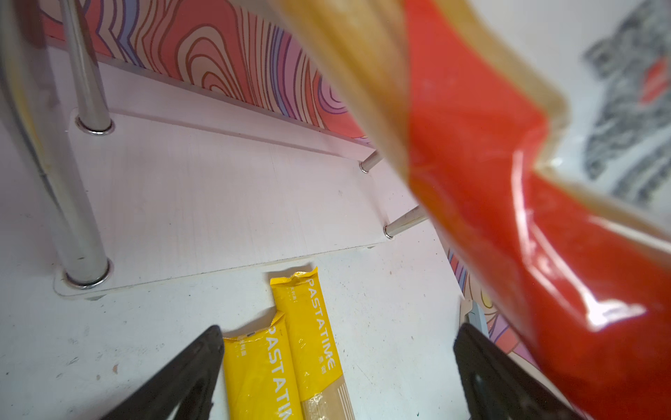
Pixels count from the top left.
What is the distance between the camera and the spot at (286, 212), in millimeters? 376
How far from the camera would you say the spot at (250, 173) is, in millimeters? 366
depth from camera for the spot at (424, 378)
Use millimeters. 491
